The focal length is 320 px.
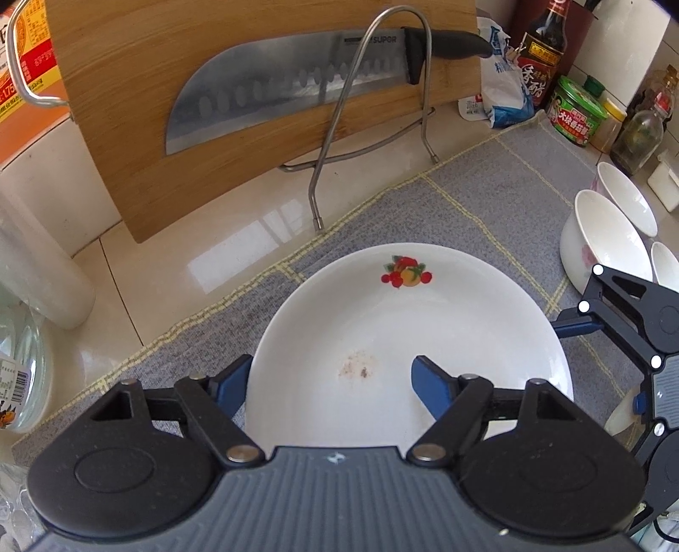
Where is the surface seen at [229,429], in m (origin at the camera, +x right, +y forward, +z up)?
(-0.025, 0.067, -0.034)

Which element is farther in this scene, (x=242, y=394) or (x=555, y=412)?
(x=242, y=394)

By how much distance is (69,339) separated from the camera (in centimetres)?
16.4

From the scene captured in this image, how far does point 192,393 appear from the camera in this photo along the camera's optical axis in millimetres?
85

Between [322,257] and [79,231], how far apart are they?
198 millimetres

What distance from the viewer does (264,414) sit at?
130 mm

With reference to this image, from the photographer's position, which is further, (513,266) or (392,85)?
(513,266)

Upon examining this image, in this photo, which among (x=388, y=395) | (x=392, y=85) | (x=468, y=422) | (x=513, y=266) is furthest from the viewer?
(x=513, y=266)

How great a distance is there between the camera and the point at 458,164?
10.88 inches

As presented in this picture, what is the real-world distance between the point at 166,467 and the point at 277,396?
9.0 cm

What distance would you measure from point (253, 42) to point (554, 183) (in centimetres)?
34.1

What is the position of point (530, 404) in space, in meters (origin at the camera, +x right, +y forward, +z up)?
(0.056, 0.074, -0.034)

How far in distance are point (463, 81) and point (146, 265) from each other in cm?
32.1

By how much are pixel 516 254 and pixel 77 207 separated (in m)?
0.351

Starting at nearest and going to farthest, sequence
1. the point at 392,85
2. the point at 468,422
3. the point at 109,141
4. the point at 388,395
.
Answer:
the point at 468,422 < the point at 109,141 < the point at 388,395 < the point at 392,85

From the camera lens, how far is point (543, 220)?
257 mm

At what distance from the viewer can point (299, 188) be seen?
0.787ft

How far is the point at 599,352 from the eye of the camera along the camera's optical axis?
0.638 ft

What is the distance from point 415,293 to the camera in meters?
0.178

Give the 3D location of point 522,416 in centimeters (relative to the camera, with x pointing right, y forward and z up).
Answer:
(5.0, 6.8, -3.5)

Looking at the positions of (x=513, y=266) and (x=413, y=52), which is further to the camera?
(x=513, y=266)

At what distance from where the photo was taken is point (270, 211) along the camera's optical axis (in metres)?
0.227

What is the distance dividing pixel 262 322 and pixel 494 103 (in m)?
0.369
